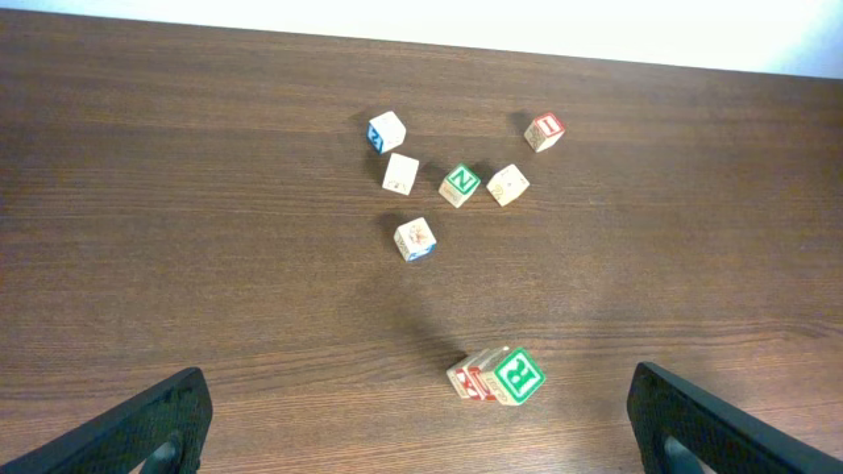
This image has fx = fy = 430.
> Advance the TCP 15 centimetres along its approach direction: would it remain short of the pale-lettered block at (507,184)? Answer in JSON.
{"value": true}
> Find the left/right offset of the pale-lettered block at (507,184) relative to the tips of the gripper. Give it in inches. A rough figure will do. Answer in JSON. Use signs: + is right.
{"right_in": 4}
